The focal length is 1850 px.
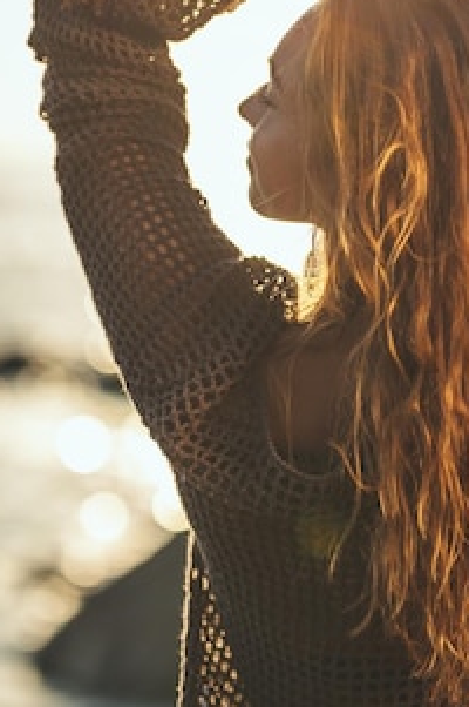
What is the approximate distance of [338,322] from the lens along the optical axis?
2.19m

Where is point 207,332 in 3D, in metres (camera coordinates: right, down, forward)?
(-0.03, -0.03, 2.22)

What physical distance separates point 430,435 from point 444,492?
0.07m

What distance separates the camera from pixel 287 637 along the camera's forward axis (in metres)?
2.30

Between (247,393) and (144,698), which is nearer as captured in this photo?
(247,393)

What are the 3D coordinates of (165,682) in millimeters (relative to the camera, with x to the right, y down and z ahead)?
(-654, 3117, 17718)

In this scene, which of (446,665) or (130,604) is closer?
(446,665)

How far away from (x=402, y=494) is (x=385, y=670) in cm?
27

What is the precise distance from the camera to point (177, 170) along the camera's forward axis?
2290 mm

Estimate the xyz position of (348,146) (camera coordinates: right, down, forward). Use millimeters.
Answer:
(131, -237, 2120)

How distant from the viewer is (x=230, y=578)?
232 cm

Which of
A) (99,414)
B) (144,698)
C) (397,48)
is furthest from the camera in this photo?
(99,414)

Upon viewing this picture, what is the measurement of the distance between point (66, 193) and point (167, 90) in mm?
192

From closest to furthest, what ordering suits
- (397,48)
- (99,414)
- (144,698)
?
1. (397,48)
2. (144,698)
3. (99,414)

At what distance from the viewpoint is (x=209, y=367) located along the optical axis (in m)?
2.21

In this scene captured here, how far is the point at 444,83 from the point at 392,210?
0.16m

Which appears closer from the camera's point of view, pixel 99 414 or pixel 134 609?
pixel 134 609

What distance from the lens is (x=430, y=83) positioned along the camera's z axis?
2092mm

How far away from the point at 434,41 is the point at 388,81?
7 centimetres

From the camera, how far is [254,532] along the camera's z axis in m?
2.25

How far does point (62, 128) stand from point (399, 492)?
62 centimetres

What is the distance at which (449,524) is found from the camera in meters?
2.18

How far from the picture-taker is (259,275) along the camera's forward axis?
2.28 metres
